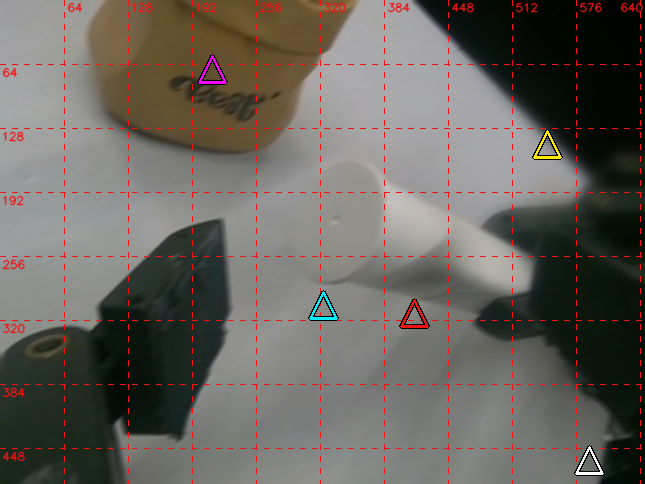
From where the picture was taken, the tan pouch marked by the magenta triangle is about 6.0 inches away.
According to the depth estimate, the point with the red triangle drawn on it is 7.9 inches from the camera.
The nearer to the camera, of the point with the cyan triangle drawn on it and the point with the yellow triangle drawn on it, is the point with the cyan triangle drawn on it.
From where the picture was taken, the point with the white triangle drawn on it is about 8.0 inches away.
